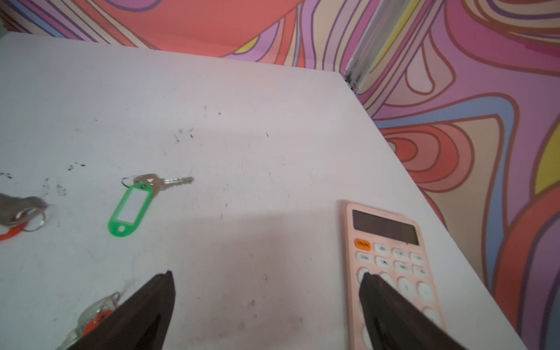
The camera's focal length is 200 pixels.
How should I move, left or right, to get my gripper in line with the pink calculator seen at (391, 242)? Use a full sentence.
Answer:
The lateral correction needed for the pink calculator seen at (391, 242) is to the right.
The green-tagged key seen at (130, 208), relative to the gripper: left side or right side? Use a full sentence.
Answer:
To grasp the green-tagged key seen at (130, 208), the jaws have to slide left.
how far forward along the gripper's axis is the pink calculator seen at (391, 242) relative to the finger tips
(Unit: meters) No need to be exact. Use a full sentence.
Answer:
For the fingertips to be even with the pink calculator seen at (391, 242), the arm must advance 0.09 m.
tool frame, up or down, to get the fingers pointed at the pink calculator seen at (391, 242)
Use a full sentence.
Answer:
For pointing at the pink calculator seen at (391, 242), the required vertical shift in the end effector's frame is down.
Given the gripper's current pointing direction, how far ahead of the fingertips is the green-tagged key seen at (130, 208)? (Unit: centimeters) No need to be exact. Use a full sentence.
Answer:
In the gripper's forward direction, the gap from the tips to the green-tagged key seen at (130, 208) measures 8 cm.
